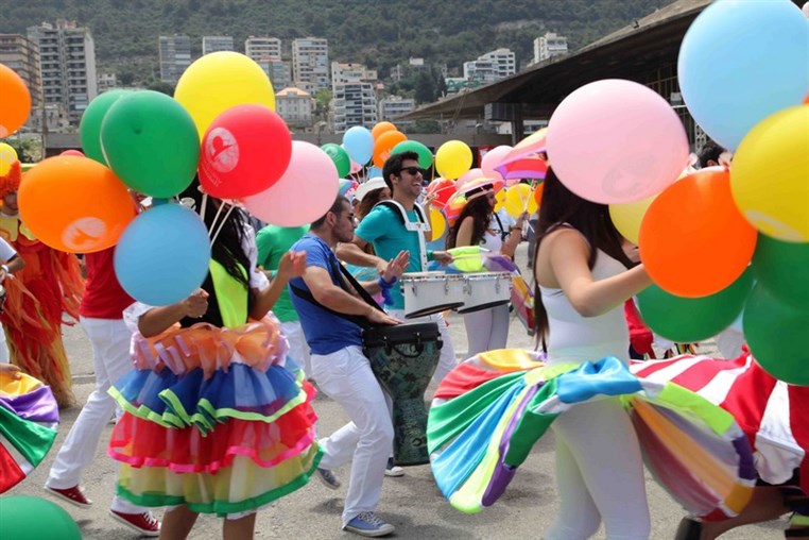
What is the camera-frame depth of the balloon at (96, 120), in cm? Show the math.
Edges: (112, 89), (92, 159)
Real span across the line of sight ≈ 26.8 cm
Apparent span = √((112 − 92)² + (159 − 89)²) = 73 px
Focal length ≈ 950 px
Distance = focal length × real span / apparent span = 950 × 26.8 / 73 = 348.8 cm
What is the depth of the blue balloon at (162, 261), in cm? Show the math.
Edges: (162, 203), (162, 306)
Real span across the line of sight ≈ 31.9 cm
Apparent span = 306 − 203 = 103 px
Distance = focal length × real span / apparent span = 950 × 31.9 / 103 = 294.2 cm
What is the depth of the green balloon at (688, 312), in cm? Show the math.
Edges: (636, 302), (753, 282)
Real span across the line of sight ≈ 34.9 cm
Apparent span = √((753 − 636)² + (302 − 282)²) = 119 px
Distance = focal length × real span / apparent span = 950 × 34.9 / 119 = 278.6 cm
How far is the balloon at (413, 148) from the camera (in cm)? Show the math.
Edges: (394, 146), (432, 163)
Real span across the line of sight ≈ 39.1 cm
Apparent span = √((432 − 394)² + (163 − 146)²) = 42 px
Distance = focal length × real span / apparent span = 950 × 39.1 / 42 = 884.4 cm
